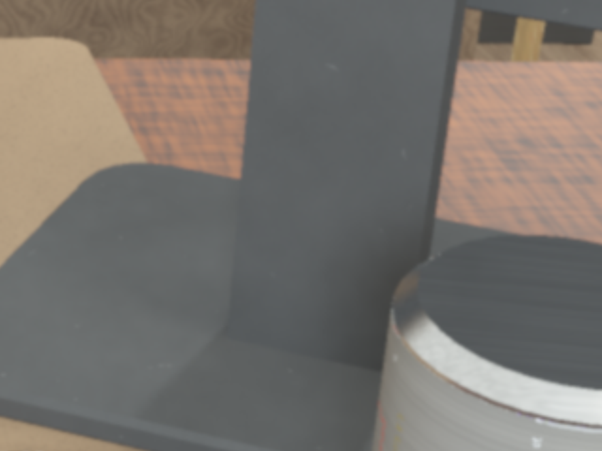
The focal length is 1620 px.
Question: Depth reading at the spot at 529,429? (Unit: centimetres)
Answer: 27.2

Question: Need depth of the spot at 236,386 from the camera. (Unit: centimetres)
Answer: 47.2

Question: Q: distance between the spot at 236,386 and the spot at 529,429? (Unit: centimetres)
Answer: 20.9

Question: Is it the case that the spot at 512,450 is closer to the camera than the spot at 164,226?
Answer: Yes

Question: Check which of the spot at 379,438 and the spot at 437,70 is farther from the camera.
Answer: spot at 437,70

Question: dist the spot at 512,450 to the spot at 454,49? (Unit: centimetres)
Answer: 19.8

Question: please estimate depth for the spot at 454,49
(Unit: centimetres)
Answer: 45.2

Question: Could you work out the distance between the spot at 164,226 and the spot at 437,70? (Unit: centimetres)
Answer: 15.0

